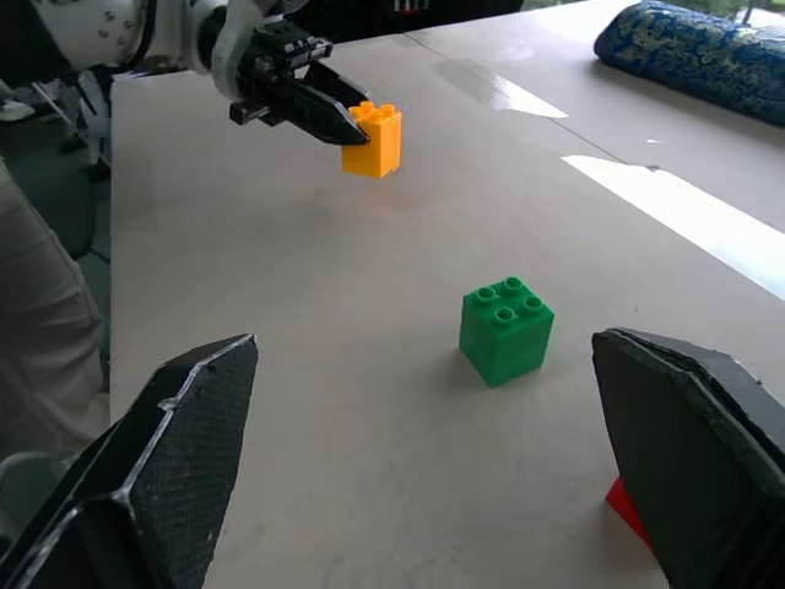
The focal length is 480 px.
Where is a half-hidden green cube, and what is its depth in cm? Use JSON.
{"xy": [505, 319], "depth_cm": 20.6}
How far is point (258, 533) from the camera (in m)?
0.183
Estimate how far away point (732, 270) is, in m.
0.278
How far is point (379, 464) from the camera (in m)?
0.201
